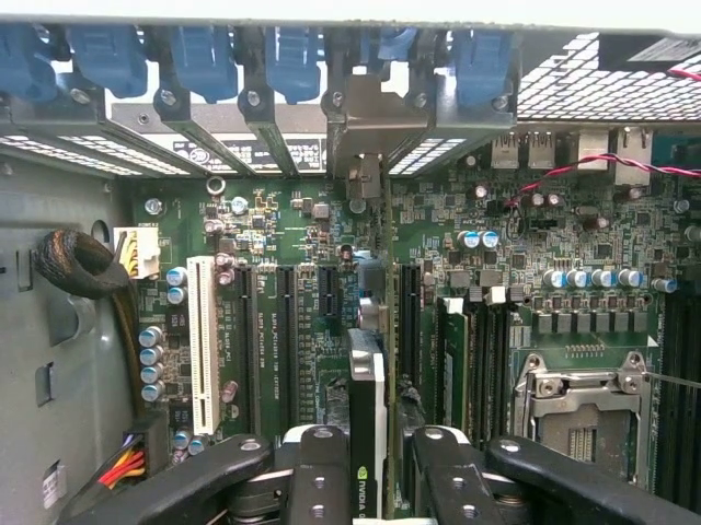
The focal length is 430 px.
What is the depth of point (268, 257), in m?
0.215
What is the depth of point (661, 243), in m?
0.225
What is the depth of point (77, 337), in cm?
17.2
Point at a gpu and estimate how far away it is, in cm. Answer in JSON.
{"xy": [370, 411], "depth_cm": 12.5}
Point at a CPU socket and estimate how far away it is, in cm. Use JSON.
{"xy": [587, 411], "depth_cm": 22.8}
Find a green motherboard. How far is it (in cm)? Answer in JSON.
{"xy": [295, 230], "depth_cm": 21.5}
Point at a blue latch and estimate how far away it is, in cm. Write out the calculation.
Position in the image: (290, 55)
Edge pixels: (265, 65), (317, 65)
Span in the image = 317 − 265 = 52 px
Physical span ≈ 1.1 cm
Distance from the camera = focal length × physical span / span in the image = 430 × 1.1 / 52 = 9.1 cm
